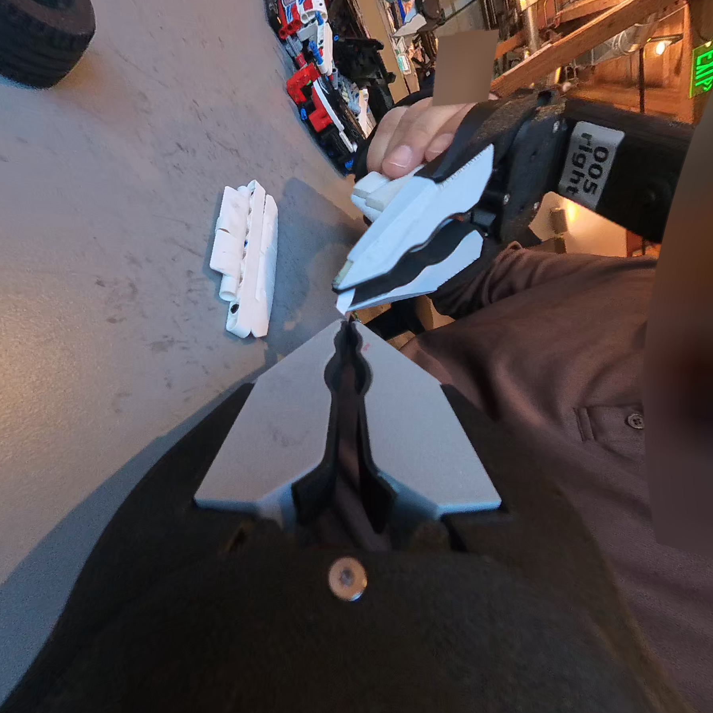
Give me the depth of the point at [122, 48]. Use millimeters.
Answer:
133
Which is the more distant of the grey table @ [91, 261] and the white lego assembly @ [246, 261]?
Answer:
white lego assembly
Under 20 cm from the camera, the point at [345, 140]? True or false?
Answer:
false
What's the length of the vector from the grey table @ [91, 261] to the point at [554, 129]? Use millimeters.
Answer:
224
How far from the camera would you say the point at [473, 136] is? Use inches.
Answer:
5.6
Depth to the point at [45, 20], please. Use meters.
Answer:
0.083
